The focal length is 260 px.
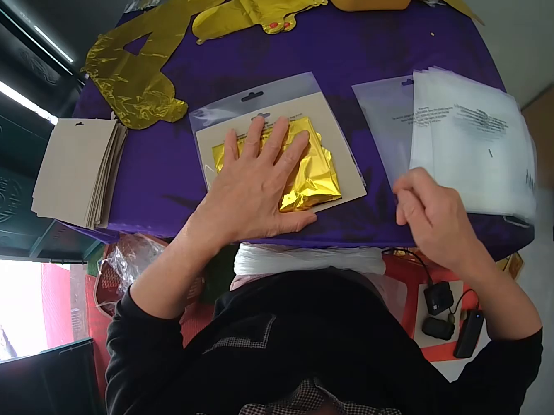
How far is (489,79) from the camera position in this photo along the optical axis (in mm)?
329

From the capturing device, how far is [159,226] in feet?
1.092

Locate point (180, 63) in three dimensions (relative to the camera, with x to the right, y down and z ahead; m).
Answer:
(-0.172, -0.256, 0.378)

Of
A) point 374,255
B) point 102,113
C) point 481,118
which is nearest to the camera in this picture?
point 481,118

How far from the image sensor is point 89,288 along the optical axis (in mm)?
1104

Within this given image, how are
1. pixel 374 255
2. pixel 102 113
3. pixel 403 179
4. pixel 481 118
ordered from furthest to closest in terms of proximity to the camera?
pixel 374 255 → pixel 102 113 → pixel 481 118 → pixel 403 179

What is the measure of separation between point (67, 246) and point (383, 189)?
132.5 cm

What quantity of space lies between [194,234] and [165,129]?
19.5 cm

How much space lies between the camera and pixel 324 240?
317mm

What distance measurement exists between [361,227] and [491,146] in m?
0.265

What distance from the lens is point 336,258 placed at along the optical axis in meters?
0.514

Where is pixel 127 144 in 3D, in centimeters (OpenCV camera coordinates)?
(-24.8, -10.5, 36.3)

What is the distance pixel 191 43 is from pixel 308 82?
240 millimetres

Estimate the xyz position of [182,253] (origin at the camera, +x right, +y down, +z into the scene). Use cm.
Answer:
(-10.5, 5.2, 26.9)

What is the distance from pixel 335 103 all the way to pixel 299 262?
0.995ft

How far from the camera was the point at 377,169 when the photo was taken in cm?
31.9

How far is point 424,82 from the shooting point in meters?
0.323

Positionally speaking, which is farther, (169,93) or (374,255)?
(374,255)

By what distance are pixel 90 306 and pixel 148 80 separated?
4.434 ft

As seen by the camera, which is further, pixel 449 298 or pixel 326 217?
pixel 449 298

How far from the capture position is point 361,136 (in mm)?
328

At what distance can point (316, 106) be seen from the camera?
0.341 meters

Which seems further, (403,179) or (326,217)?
(326,217)
